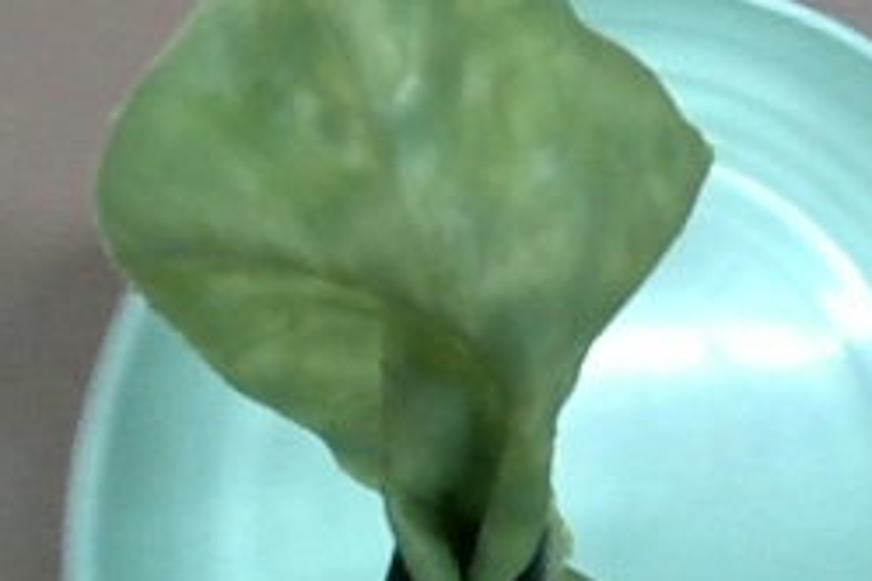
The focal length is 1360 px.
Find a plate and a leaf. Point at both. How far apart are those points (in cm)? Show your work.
Plate: pixel (845, 453), depth ~ 27.1 cm
Leaf: pixel (393, 183), depth ~ 15.2 cm
Gap in the image plane ~ 9.6 cm
Depth gap = 27.1 - 15.2 = 11.9 cm
Distance = sqrt(gap in the image plane**2 + depth gap**2) = sqrt(9.6**2 + 11.9**2) = 15.3 cm
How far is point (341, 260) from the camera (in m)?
0.154
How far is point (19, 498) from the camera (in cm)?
22.8
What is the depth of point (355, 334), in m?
0.155
